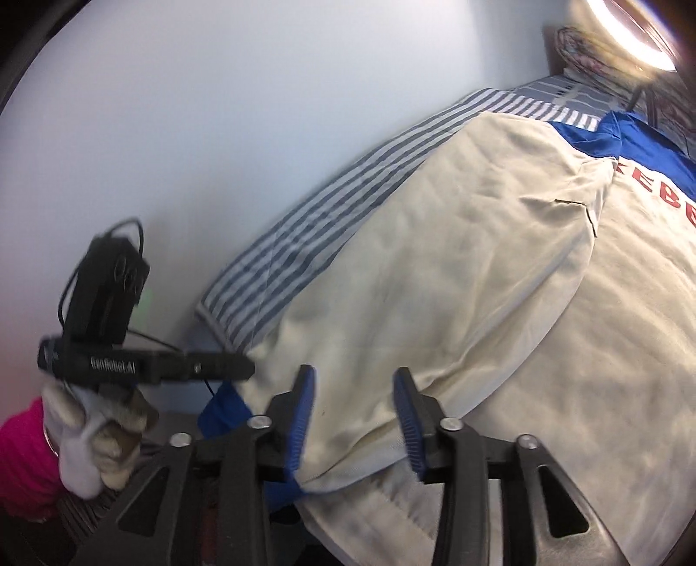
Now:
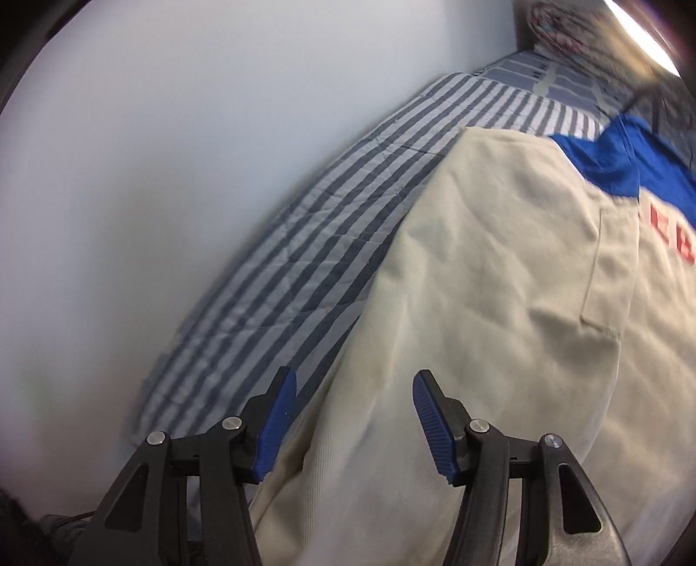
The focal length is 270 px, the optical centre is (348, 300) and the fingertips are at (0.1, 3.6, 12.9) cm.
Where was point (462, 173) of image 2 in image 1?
[473, 133]
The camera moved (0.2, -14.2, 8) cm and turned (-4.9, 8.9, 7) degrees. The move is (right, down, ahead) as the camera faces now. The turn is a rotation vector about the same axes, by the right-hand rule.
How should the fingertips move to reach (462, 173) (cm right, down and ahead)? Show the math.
Match in image 1: (473, 133)
Lens distortion: too large to triangulate
Depth ~ 16.8 cm
Right of the camera ~ 8.2 cm
Down from the camera ~ -9.2 cm
Offset = (right, down, depth) - fingertips = (8.2, -9.2, 16.8) - (0.1, 3.6, 12.9) = (8.1, -12.8, 3.9) cm
Between the fingers? no
